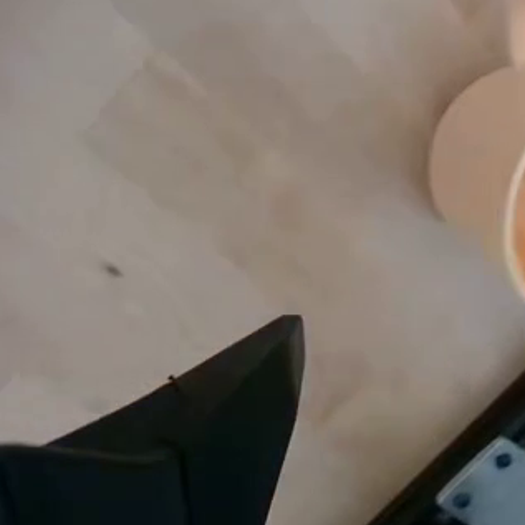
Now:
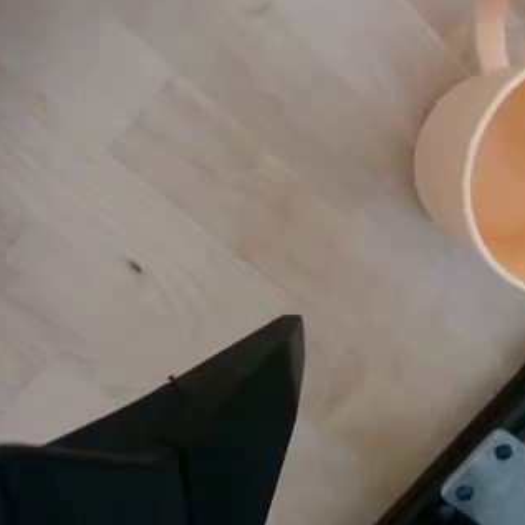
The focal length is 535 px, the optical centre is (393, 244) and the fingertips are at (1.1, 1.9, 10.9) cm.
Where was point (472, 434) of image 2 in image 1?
[471, 438]
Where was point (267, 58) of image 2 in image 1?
[266, 37]
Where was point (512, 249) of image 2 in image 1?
out of view
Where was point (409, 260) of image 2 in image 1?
[416, 264]
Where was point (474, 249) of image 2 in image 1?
[503, 267]
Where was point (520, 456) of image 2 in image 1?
[520, 463]
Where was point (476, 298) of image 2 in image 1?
[481, 304]
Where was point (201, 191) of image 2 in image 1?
[186, 186]
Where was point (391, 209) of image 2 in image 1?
[401, 211]
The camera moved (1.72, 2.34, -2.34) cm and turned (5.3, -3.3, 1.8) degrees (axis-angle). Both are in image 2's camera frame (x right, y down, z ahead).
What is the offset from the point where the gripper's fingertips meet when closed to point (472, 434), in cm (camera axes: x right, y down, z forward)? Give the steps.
Same point in image 1: (471, 438)
Lens distortion: small
Without the rotation = (471, 438) rotated by (-5.3, 3.3, -1.8) degrees = (514, 495)
Disparity in y = 495 - 434 = 61 px
Pixels from centre = 495 - 244 = 251 px
Depth = (focal length * move down - pixels from centre * move ahead) / disparity = (535 * 2.34 - 251 * (-2.34)) / 61 = (1251.9 - (-587.34)) / 61 = 1839.24 / 61 = 30.2 cm
Right of the camera = (x - centre x) * depth / focal length = (472 - 393) * 30.2 / 535 = 4.5 cm
Down from the camera = (y - centre y) * depth / focal length = (434 - 244) * 30.2 / 535 = 10.7 cm
From the fingertips = (right, down, depth) - fingertips = (4.5, 10.7, 30.2) - (1.1, 1.9, 10.9) = (3.4, 8.8, 19.3) cm
Between the fingers? no
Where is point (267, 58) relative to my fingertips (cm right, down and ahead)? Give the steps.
Same point in image 1: (266, 37)
Lens distortion: small
Without the rotation = (266, 37) rotated by (-5.3, 3.3, -1.8) degrees = (296, 98)
Disparity in y = 98 - 58 = 40 px
Pixels from centre = 98 - 244 = -146 px
Depth = (focal length * move down - pixels from centre * move ahead) / disparity = (535 * 2.34 - (-146) * (-2.34)) / 40 = (1251.9 - 341.64) / 40 = 910.26 / 40 = 22.8 cm
Right of the camera = (x - centre x) * depth / focal length = (267 - 393) * 22.8 / 535 = -5.4 cm
Down from the camera = (y - centre y) * depth / focal length = (58 - 244) * 22.8 / 535 = -7.9 cm
From the fingertips = (right, down, depth) - fingertips = (-5.4, -7.9, 22.8) - (1.1, 1.9, 10.9) = (-6.5, -9.8, 11.9) cm
Between the fingers? no
